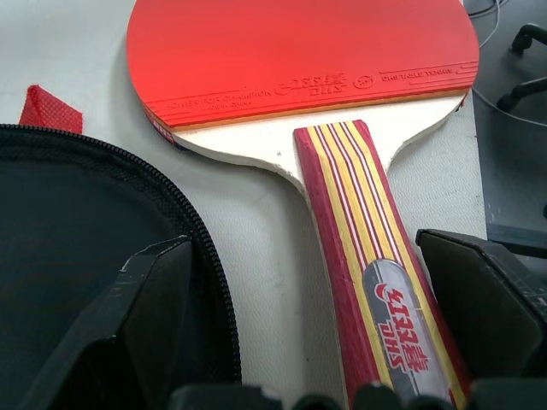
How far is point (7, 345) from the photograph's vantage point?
9.9cm

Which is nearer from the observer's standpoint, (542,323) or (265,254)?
(542,323)

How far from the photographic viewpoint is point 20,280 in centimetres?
10.7

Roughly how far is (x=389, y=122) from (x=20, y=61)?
7.00 inches

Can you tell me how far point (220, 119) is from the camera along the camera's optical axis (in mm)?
128

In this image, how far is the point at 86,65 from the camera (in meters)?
0.162

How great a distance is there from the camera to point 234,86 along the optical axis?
0.135 m

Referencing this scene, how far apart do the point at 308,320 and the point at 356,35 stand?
122mm

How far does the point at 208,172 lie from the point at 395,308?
0.085 meters

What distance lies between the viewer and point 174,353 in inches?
3.15

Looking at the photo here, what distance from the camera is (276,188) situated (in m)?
0.130

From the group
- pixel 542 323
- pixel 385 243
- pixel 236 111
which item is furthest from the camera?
pixel 236 111

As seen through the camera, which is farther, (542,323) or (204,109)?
(204,109)

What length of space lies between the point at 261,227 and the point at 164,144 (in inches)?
2.20

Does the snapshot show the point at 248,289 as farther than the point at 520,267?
Yes

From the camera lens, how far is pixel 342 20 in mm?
150

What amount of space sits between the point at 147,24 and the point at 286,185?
99 mm

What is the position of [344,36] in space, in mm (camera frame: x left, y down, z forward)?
(-31, -75, 146)

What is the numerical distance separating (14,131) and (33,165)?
0.51 inches

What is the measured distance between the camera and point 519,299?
0.063 m

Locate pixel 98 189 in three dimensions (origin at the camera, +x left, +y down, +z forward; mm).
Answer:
(62, -6, 118)

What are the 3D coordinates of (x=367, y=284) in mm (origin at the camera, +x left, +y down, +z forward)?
(-25, 21, 90)

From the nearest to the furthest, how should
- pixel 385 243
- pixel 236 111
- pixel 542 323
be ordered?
pixel 542 323, pixel 385 243, pixel 236 111
